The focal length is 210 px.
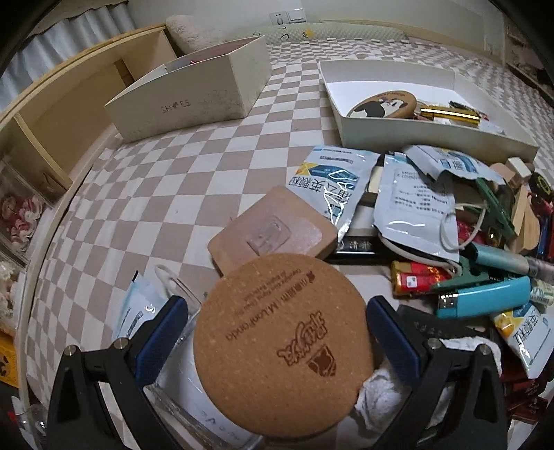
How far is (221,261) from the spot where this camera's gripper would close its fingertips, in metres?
0.04

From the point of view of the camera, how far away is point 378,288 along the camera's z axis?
0.12 m

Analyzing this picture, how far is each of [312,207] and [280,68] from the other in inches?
19.60

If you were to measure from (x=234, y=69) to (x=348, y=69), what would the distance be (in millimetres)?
223

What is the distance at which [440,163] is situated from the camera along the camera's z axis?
118mm

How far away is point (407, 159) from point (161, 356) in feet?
0.73

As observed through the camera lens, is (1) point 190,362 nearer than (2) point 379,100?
Yes

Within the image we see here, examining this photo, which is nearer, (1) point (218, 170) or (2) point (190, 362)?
(2) point (190, 362)

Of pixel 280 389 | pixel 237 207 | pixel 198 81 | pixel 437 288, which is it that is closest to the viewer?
pixel 280 389

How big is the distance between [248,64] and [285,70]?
19.5 cm

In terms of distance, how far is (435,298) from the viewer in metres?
0.11

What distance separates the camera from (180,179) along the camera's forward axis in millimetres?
227

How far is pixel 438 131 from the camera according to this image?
13.7cm

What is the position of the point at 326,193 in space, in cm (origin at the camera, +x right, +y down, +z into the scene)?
(3.9, -3.4, 15.7)

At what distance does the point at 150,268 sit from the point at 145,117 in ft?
1.07

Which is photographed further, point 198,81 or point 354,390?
point 198,81

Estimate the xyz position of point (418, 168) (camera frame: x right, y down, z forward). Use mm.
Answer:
(120, -58, 142)

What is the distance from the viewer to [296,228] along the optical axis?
0.446ft

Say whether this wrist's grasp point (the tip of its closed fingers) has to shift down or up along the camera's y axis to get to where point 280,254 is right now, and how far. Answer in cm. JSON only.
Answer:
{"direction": "up", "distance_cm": 2.6}

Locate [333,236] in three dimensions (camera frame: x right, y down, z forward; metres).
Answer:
(0.036, -0.001, 0.127)

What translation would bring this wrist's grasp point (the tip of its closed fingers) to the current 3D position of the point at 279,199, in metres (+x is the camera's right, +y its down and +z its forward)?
(0.004, -0.062, 0.022)

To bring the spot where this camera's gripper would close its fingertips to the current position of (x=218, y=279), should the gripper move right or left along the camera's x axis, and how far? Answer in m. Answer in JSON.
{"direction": "left", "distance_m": 0.040}

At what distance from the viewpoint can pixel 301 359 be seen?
79 millimetres

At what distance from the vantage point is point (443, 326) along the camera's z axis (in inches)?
3.46

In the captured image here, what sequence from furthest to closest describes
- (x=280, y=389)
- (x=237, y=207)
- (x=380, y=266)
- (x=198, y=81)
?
(x=198, y=81)
(x=237, y=207)
(x=380, y=266)
(x=280, y=389)

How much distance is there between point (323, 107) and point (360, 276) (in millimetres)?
266

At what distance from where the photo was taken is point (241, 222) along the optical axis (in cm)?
15.1
